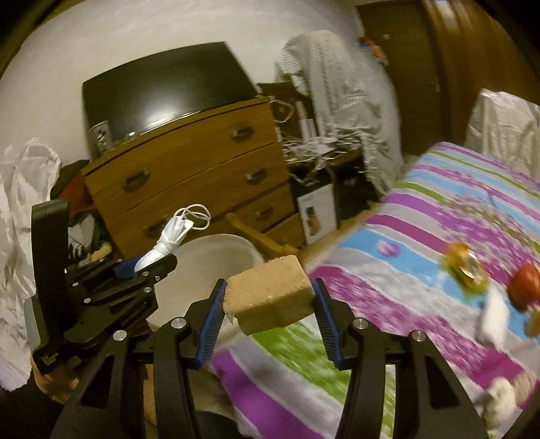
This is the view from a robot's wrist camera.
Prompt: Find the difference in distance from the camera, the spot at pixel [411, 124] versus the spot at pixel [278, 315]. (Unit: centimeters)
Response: 164.4 centimeters

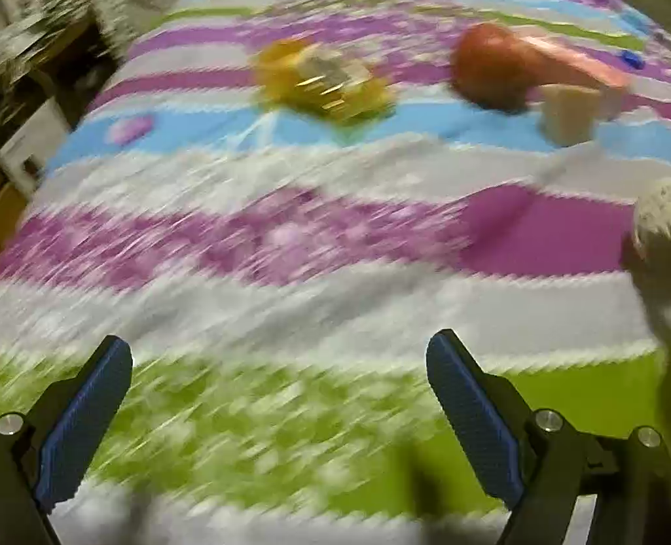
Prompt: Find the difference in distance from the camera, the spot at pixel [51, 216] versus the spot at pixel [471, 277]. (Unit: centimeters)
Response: 3.4 centimeters

